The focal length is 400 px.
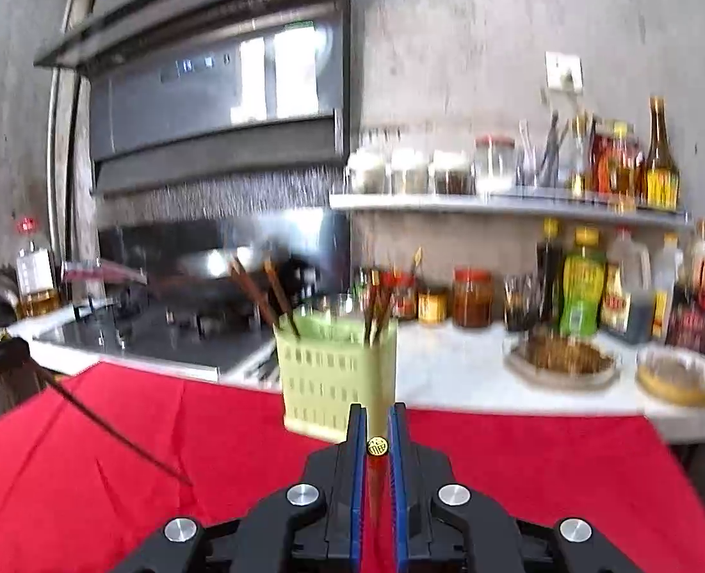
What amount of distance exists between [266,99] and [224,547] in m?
0.98

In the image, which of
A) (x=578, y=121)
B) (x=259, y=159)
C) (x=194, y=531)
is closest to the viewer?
(x=194, y=531)

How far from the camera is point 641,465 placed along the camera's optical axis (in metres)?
0.34

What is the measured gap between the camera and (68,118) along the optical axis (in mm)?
1130

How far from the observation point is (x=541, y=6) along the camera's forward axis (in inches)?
27.44

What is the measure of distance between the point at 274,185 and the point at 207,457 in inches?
28.75

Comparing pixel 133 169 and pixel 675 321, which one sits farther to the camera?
pixel 133 169

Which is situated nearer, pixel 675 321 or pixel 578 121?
pixel 675 321

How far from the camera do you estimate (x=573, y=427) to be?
440mm

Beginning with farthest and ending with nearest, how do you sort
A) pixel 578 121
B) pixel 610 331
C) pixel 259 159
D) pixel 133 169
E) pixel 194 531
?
pixel 133 169, pixel 259 159, pixel 610 331, pixel 578 121, pixel 194 531

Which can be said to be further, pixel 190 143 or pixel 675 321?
pixel 190 143

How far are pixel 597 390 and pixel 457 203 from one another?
0.43 m

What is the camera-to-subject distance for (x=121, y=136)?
102.1cm

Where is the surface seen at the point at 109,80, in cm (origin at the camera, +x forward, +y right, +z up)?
(97.8, -79.1, 68.3)

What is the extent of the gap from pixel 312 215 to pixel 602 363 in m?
0.73

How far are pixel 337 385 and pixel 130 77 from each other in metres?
1.15

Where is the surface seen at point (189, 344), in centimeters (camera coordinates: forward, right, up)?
(76.6, -33.9, -11.5)

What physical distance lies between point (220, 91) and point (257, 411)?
31.95 inches

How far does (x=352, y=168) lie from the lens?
0.82 metres

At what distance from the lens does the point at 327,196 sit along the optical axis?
3.133ft

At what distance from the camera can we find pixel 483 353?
28.39 inches

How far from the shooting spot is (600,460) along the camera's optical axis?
36.4 cm

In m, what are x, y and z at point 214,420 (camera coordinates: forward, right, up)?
(0.502, -0.194, -0.181)
